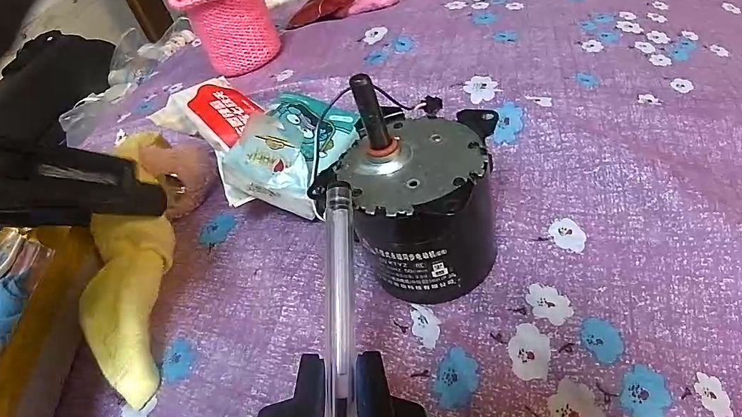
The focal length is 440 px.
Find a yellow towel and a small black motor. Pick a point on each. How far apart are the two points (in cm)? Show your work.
Yellow towel: at (137, 248), depth ≈ 20.8 cm
Small black motor: at (416, 174), depth ≈ 14.7 cm
Difference in the image plane ≈ 13.0 cm
Depth difference = 20.8 − 14.7 = 6.1 cm
Distance = √(difference in the image plane² + depth difference²) = √(13.0² + 6.1²) = 14.4 cm
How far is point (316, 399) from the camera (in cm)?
9.6
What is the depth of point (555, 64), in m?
0.262
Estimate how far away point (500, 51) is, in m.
0.293
